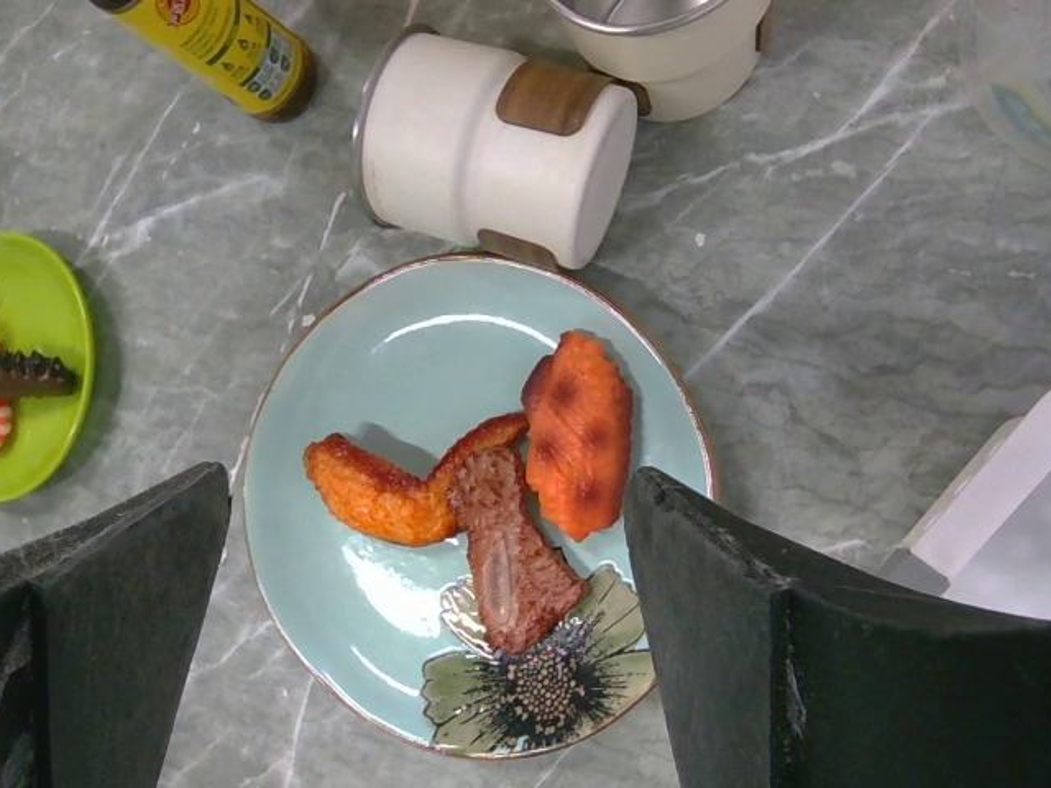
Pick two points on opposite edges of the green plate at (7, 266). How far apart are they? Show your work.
Actual size ~ 15.1 cm
Opposite edges: (0, 233), (0, 501)
Size in the image = 501 - 233 = 268 px
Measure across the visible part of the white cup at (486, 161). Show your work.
Actual size ~ 6.7 cm
Opposite edges: (462, 243), (518, 54)
Size in the image = sqrt((518 - 462)**2 + (243 - 54)**2) = 197 px
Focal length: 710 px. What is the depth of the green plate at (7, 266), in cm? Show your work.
Depth = focal length * actual size / size in the image = 710 * 15.1 / 268 = 40.0 cm
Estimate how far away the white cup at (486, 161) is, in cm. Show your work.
Depth = focal length * actual size / size in the image = 710 * 6.7 / 197 = 24.1 cm
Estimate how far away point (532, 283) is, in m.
0.278
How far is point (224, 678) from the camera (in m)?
0.349
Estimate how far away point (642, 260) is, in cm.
28.3
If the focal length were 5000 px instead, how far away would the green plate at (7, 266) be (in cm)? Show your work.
Depth = focal length * actual size / size in the image = 5000 * 15.1 / 268 = 281.7 cm
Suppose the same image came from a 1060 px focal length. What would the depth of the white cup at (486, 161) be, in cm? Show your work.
Depth = focal length * actual size / size in the image = 1060 * 6.7 / 197 = 36.1 cm
